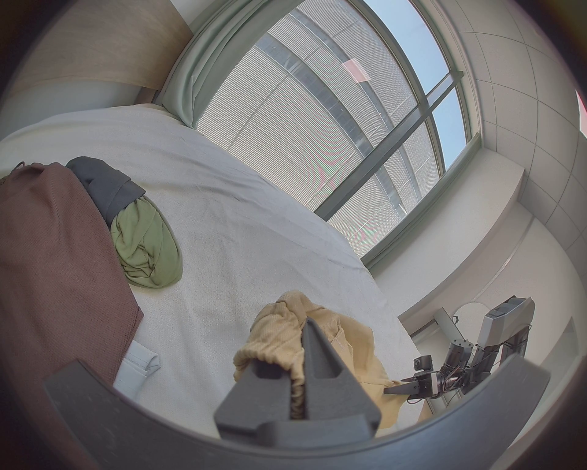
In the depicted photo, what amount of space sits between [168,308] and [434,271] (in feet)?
7.198

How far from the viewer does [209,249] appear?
285 millimetres

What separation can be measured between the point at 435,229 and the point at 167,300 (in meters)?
2.360

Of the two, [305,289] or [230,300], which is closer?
[230,300]

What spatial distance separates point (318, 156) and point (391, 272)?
1616 mm

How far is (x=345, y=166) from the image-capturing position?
4.428 ft

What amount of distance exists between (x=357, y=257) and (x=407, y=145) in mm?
1276

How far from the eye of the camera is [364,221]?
1.700 m

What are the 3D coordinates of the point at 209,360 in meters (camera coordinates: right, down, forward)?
(-0.104, 0.157, 0.151)

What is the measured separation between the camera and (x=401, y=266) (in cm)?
170.9

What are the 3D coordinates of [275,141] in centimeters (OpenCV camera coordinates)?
(-12.7, -69.4, 107.0)

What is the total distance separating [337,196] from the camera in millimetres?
1445

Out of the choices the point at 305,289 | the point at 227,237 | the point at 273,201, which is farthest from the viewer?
the point at 273,201

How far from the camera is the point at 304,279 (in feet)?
1.501

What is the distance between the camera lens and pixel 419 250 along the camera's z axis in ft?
5.262

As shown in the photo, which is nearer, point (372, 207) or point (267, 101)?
point (267, 101)

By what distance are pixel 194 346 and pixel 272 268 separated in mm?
256

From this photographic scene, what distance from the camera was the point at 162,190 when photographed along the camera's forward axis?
0.925 ft

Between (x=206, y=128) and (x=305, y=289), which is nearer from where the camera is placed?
(x=305, y=289)

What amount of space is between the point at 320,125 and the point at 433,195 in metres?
1.640

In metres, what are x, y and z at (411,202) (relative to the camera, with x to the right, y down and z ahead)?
(1.546, -0.419, 1.739)

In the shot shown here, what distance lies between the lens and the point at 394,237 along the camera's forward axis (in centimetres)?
177.3

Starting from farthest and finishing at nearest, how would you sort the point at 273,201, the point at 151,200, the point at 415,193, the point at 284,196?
the point at 415,193
the point at 284,196
the point at 273,201
the point at 151,200
